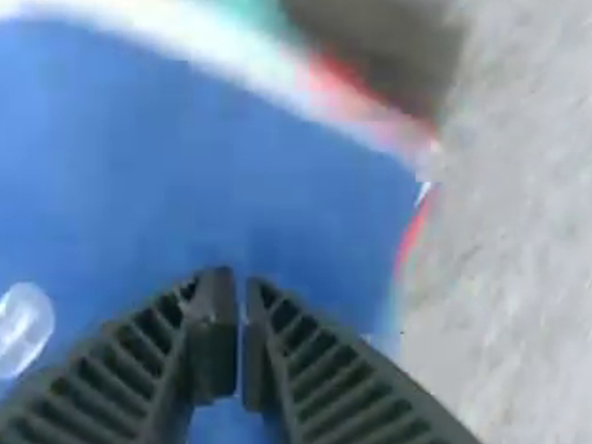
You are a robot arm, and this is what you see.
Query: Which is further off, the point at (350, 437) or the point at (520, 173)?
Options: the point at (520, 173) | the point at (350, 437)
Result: the point at (520, 173)
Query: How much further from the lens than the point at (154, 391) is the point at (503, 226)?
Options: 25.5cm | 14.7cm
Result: 14.7cm
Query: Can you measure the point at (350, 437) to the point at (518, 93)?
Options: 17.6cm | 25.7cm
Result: 17.6cm
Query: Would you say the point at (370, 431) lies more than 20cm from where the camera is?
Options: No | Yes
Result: No
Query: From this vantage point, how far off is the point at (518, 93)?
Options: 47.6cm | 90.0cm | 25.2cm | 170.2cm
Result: 25.2cm
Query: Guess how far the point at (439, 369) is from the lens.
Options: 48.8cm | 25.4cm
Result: 25.4cm
